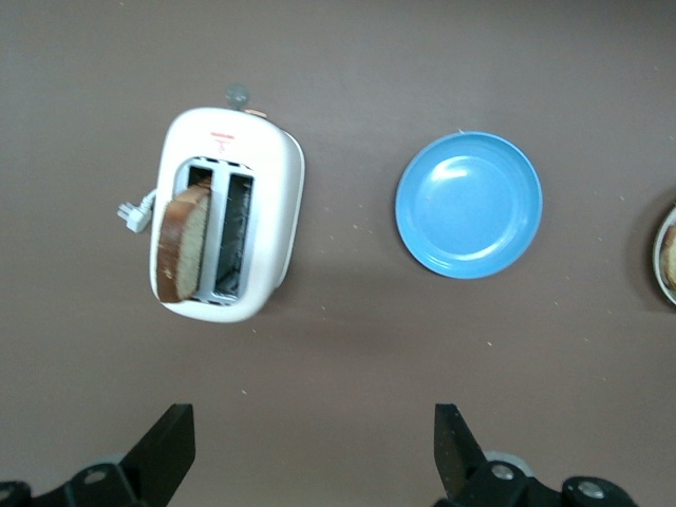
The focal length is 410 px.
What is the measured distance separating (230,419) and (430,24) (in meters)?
0.638

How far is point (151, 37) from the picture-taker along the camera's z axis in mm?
533

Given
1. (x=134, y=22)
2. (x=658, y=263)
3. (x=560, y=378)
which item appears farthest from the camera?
(x=560, y=378)

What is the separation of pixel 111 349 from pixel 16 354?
0.474 ft

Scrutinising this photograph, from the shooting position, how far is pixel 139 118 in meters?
0.551

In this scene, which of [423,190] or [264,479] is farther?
[264,479]

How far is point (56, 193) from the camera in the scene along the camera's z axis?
1.866ft

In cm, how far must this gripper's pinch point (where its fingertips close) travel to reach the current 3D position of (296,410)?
50.3

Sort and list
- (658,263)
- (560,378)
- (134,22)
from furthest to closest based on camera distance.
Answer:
(560,378) → (658,263) → (134,22)

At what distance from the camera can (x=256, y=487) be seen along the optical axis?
2.155 feet

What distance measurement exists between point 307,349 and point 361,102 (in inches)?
14.19

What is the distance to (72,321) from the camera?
1.980 feet

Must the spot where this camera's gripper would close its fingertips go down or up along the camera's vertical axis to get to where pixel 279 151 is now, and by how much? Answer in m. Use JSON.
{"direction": "up", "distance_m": 0.170}

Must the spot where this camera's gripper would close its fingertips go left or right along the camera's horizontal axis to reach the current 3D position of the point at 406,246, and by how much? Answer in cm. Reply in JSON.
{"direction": "right", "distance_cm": 10.3}

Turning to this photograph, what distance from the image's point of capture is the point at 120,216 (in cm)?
55.7

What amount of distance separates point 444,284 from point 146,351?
0.456m

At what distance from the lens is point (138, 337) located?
609 mm

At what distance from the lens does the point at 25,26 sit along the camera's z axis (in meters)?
0.530

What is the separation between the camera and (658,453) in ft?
2.137

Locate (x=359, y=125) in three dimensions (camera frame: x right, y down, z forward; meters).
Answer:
(0.024, -0.181, 0.556)

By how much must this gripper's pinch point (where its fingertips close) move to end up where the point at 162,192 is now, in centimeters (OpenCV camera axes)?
(-17.1, -12.8, 24.8)

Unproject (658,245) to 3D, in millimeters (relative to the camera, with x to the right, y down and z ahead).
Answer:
(448, -18, 574)

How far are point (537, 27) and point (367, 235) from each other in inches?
13.95

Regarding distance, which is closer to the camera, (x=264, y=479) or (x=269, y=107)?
(x=269, y=107)

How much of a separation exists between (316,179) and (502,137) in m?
0.263

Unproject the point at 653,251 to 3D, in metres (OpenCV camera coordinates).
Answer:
(0.449, -0.009, 0.584)

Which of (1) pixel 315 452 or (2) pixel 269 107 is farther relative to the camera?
(1) pixel 315 452
